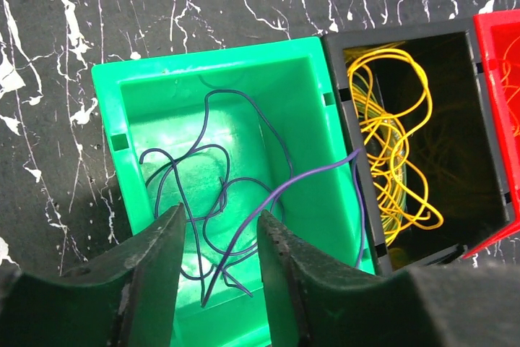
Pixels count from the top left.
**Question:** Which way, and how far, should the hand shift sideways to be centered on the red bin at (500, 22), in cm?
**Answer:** right: 19.0

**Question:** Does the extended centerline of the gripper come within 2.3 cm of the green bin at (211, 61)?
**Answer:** Nope

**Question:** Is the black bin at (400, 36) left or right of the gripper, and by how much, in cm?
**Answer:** right: 10.8

